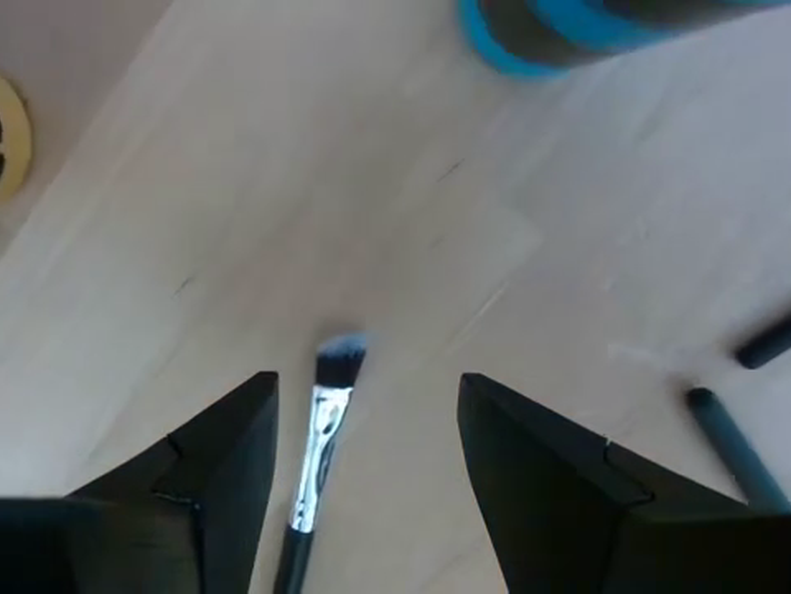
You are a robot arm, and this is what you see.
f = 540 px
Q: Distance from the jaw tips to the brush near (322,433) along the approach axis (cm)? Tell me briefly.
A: 1.8 centimetres forward.
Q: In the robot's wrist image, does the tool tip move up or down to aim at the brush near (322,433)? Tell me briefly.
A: Move the hand down.
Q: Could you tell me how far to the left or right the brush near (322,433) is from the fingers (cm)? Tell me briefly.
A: From here, 0.9 centimetres to the left.
